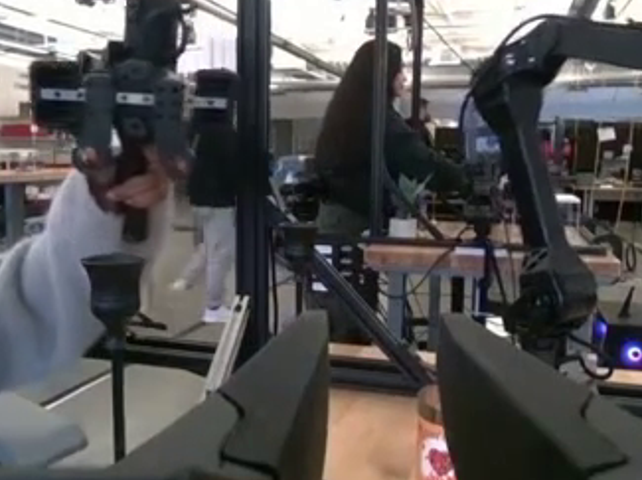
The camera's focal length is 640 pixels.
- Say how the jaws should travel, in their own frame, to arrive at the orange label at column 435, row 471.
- right 0.074 metres; down 0.303 metres; forward 0.318 metres
